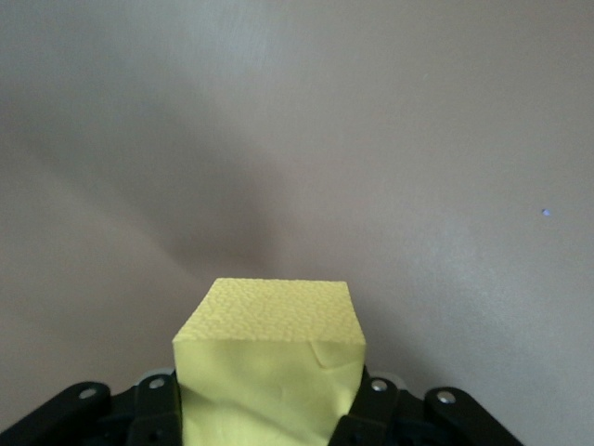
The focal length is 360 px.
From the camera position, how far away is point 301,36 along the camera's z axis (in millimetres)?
239

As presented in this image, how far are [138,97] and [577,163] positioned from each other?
12.22 inches

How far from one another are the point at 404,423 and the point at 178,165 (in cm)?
21.9

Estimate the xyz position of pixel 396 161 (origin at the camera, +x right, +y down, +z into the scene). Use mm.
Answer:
(68, -46, 253)

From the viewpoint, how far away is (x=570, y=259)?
0.26m

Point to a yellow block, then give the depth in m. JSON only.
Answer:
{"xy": [269, 361], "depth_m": 0.106}

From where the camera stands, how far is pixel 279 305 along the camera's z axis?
129mm

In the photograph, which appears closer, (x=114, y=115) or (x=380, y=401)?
(x=380, y=401)

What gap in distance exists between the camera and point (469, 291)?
270 mm

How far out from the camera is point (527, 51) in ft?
0.77

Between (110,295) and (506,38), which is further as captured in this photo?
(110,295)

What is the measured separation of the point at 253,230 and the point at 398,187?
4.31 inches

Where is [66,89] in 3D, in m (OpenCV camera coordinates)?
(-0.164, -0.097, 0.251)

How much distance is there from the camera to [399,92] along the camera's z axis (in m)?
0.24

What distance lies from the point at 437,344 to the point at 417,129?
164 millimetres

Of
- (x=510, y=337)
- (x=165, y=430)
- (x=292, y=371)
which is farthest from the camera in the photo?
(x=510, y=337)

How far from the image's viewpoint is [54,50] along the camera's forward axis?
24.6 centimetres

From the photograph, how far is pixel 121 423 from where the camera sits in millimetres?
104
